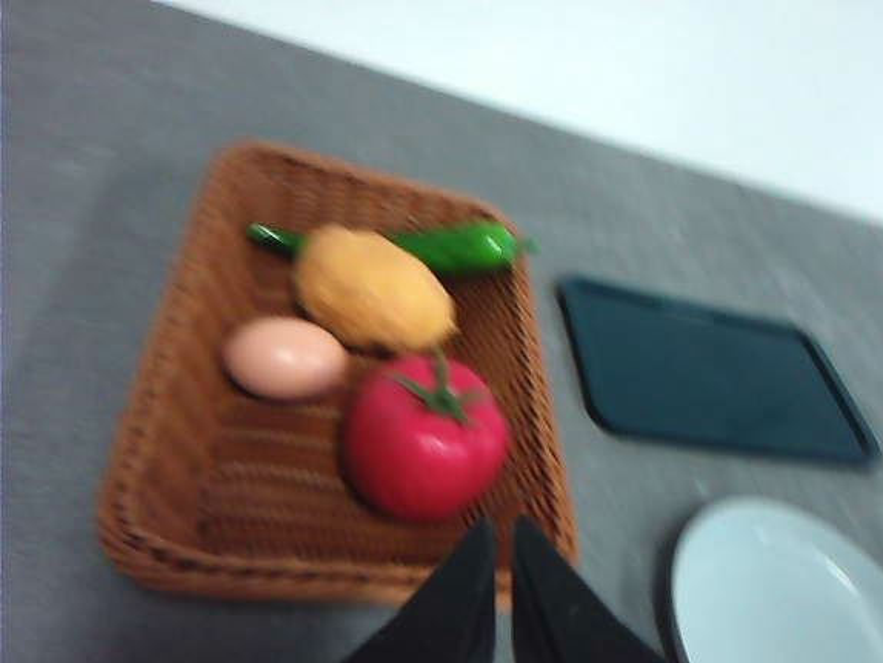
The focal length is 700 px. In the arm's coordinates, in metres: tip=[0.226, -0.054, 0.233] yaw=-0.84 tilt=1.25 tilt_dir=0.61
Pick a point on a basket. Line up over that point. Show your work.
Basket: pixel (162, 506)
Going straight down, the gripper lands: below the picture
Error right in the picture ≈ -0.087 m
Error up in the picture ≈ 0.106 m
Picture right, in the arm's axes = (cos(yaw), sin(yaw)) = (cos(-0.84), sin(-0.84)) = (0.667, -0.745)
Picture up, in the arm's axes = (-sin(yaw), cos(yaw)) = (0.745, 0.667)
Move = error right × picture right + error up × picture up = -0.087 × (0.667, -0.745) + 0.106 × (0.745, 0.667) = (0.021, 0.136) m
New position = tip + move = (0.226, -0.054) + (0.021, 0.136) = (0.247, 0.082) m
Length of the move = √(0.021² + 0.136²) = 0.138 m
Lined up already (within 0.02 m)? 0.138 ≥ 0.02, so no
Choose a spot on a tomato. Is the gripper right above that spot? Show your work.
Tomato: pixel (423, 445)
Going straight down, the gripper lands: below the picture
Error right in the picture ≈ 0.008 m
Error up in the picture ≈ 0.138 m
Picture right, in the arm's axes = (cos(yaw), sin(yaw)) = (cos(-0.84), sin(-0.84)) = (0.667, -0.745)
Picture up, in the arm's axes = (-sin(yaw), cos(yaw)) = (0.745, 0.667)
Move = error right × picture right + error up × picture up = 0.008 × (0.667, -0.745) + 0.138 × (0.745, 0.667) = (0.108, 0.086) m
New position = tip + move = (0.226, -0.054) + (0.108, 0.086) = (0.334, 0.032) m
Length of the move = √(0.108² + 0.086²) = 0.138 m
Lined up (within 0.02 m)? 0.138 ≥ 0.02, so no
